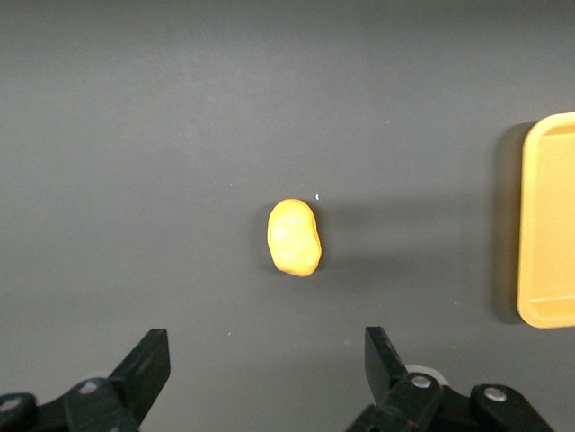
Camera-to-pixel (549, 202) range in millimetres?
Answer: Depth: 417 mm.
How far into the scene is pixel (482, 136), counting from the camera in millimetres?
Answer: Roughly 414 mm.
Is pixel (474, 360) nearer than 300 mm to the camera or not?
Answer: Nope
